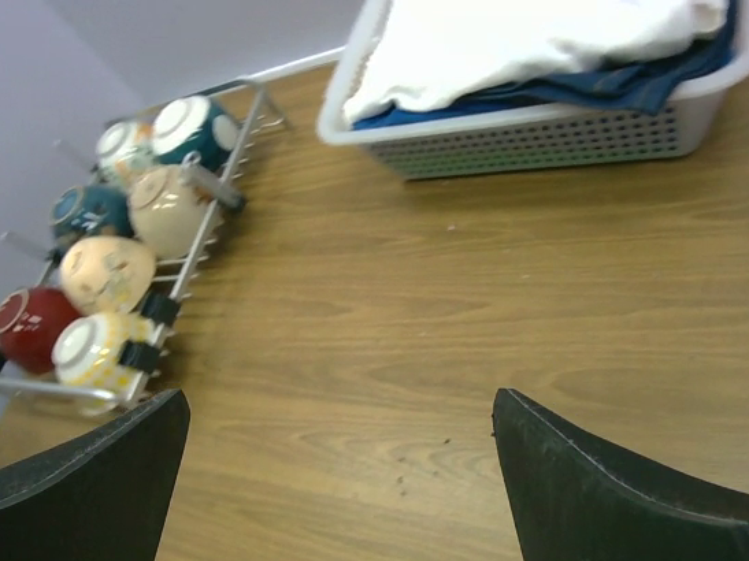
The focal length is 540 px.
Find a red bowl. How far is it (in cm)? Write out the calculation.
Pixel: (34, 315)
Endpoints: (12, 361), (52, 288)
Size in the image = sqrt((52 - 12)^2 + (361 - 288)^2) = 83 px
Real size ≈ 9.9 cm
Distance = focal length * real size / size in the image = 540 * 9.9 / 83 = 64.4 cm
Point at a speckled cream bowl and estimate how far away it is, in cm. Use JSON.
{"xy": [89, 345], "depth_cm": 54.0}
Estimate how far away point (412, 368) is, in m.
0.462
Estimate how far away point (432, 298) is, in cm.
48.5
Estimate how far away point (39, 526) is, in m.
0.081
